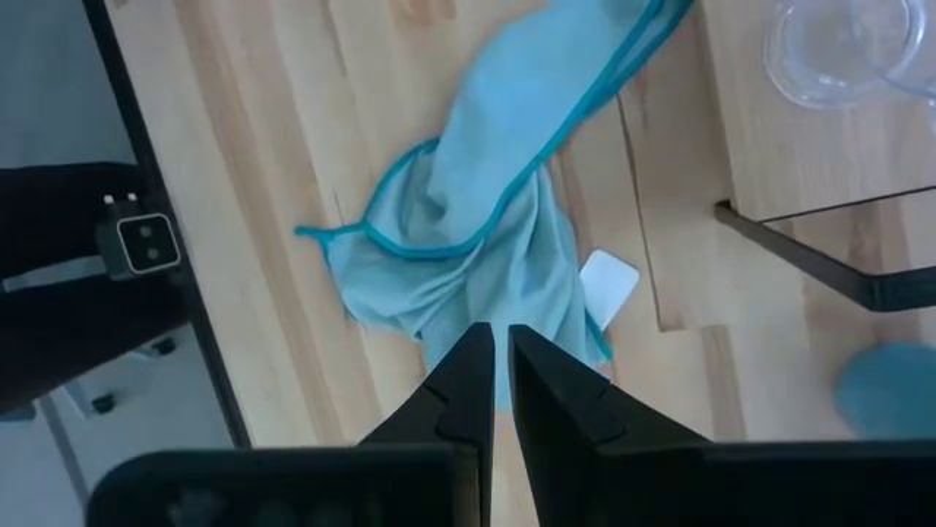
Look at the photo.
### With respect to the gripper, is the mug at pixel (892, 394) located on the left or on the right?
right

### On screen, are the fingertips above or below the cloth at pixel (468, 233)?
below

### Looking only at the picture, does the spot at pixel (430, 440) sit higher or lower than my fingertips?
lower

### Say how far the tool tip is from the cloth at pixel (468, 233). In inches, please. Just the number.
7.9

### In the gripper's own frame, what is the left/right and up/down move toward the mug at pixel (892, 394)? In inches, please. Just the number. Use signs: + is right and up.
[8.9, -4.2]

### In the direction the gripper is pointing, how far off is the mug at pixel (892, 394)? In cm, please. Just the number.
12.4

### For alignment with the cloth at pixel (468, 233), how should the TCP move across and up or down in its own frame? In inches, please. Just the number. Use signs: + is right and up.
[-0.4, -1.4]

